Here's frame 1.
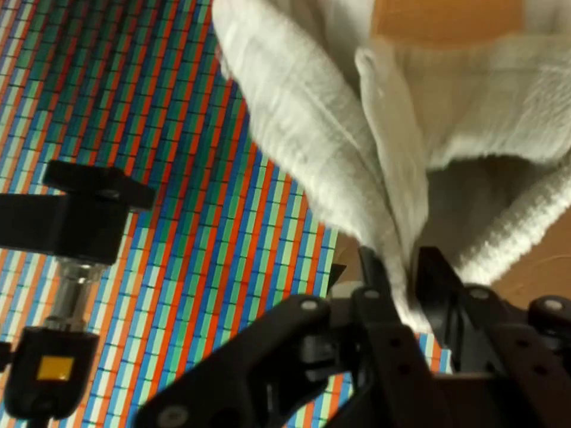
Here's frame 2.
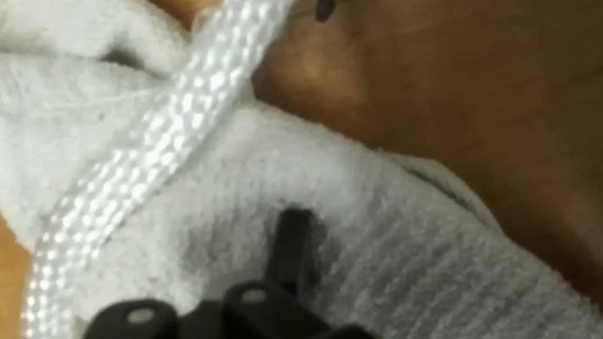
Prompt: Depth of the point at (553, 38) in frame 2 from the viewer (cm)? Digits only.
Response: 14.4

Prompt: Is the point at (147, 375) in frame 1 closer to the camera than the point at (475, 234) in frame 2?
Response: No

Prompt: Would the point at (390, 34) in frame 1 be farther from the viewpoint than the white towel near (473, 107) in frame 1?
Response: Yes

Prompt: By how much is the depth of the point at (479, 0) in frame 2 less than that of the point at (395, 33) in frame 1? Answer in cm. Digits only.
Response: 24.0

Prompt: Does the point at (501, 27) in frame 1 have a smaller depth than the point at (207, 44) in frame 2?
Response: No

